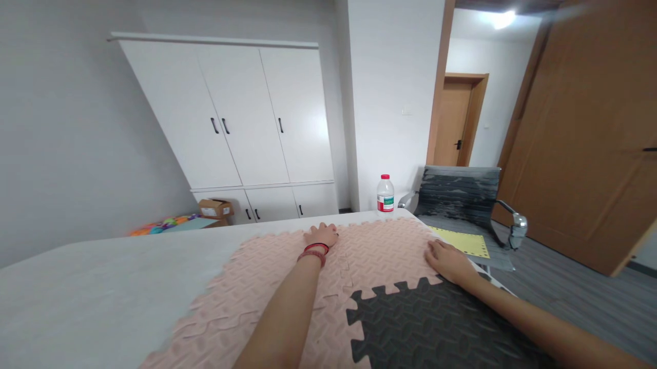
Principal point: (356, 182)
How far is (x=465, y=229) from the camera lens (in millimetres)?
1003

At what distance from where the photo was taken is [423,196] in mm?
1298

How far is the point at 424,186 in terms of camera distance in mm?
1263

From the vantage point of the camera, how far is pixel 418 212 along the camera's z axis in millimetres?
1281

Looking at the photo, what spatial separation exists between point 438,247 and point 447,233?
0.69 m

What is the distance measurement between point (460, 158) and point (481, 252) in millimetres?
3130

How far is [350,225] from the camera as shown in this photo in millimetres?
584

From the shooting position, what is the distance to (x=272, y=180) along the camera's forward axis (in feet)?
4.35

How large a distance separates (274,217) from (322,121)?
1.20 m

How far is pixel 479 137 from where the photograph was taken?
2.94 meters

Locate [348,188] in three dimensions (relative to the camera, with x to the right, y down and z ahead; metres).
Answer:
(-0.093, 0.106, 1.972)

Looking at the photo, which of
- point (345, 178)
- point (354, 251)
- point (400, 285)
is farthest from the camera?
point (345, 178)

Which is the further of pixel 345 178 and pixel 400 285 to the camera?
pixel 345 178

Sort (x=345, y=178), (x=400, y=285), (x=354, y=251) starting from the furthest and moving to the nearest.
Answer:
(x=345, y=178), (x=354, y=251), (x=400, y=285)

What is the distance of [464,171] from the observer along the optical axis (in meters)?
1.11

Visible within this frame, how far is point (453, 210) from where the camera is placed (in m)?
1.20

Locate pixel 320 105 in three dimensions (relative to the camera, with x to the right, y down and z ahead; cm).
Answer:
(-25.0, -71.2, 112.4)

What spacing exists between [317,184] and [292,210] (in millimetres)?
424

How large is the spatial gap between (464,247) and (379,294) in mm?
765

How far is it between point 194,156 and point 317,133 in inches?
36.64

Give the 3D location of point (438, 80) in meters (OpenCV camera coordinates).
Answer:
(0.569, -0.923, 1.095)
